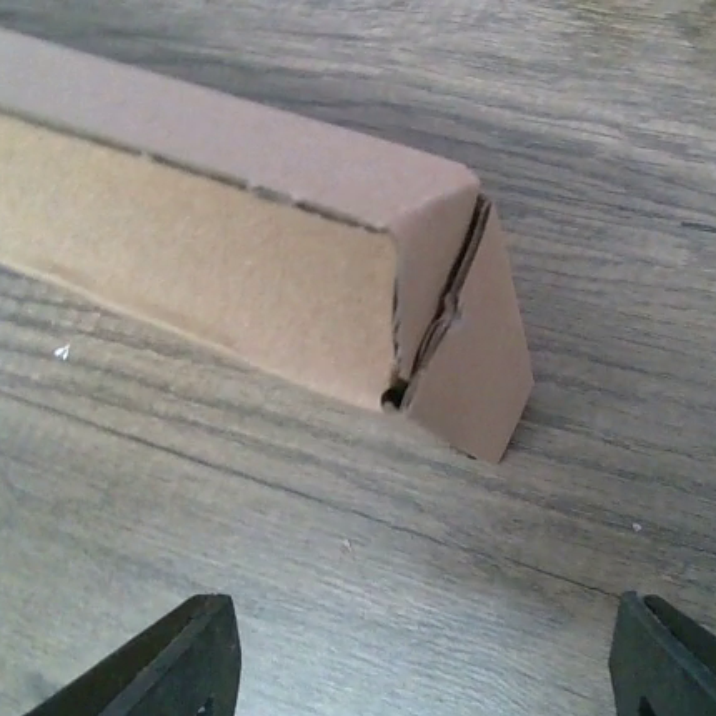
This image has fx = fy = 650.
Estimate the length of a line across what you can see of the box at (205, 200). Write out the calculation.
True span ≈ 3.2 cm
Edges: (156, 323), (246, 101)
Span in pixels = √((246 − 156)² + (323 − 101)²) = 240 px
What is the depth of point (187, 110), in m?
0.08
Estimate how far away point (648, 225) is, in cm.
21.8
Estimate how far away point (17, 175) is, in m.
0.08
